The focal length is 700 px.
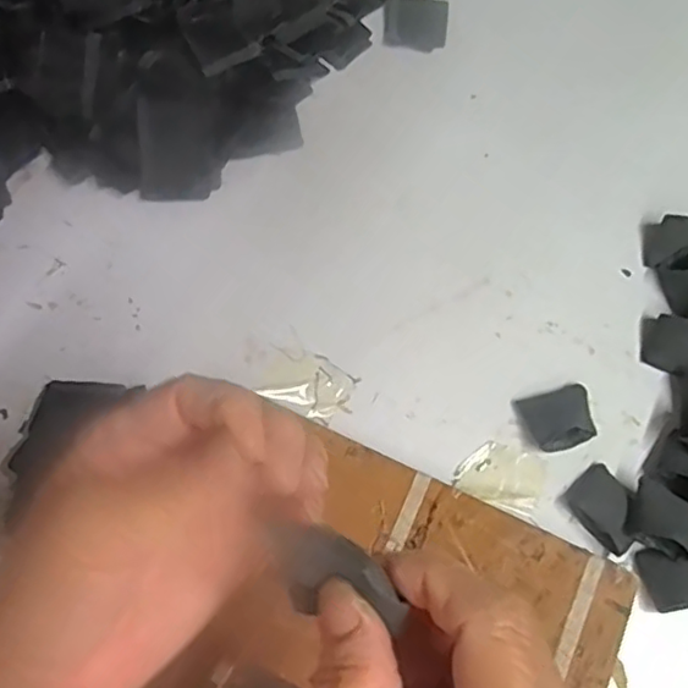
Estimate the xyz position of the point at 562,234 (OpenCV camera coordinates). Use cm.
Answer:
(15.6, -7.8, 50.6)

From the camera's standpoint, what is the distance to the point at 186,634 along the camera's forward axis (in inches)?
9.06

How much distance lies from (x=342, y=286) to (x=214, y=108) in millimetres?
152

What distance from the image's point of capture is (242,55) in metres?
0.49

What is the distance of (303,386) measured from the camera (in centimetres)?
45.2

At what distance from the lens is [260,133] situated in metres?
0.50

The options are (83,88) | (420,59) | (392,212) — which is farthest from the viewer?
(420,59)

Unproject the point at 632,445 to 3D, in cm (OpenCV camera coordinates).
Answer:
(18.3, 6.4, 45.3)

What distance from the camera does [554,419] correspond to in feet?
1.49

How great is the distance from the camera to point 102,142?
18.52 inches

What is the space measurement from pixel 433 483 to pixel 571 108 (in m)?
0.32

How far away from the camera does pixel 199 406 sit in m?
0.21

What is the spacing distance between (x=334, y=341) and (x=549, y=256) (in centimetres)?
16.6

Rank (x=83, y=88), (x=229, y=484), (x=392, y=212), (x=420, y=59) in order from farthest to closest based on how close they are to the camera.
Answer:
(x=420, y=59)
(x=392, y=212)
(x=83, y=88)
(x=229, y=484)

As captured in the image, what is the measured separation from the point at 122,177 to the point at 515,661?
16.48 inches

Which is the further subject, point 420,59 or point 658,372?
point 420,59

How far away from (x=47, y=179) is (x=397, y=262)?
25.5cm

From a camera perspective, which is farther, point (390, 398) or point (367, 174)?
point (367, 174)

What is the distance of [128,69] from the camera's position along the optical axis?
45.7cm

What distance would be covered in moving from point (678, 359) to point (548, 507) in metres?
0.13

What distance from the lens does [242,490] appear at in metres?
0.20

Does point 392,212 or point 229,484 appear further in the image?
point 392,212

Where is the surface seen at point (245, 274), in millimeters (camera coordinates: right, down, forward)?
(-68, -48, 480)
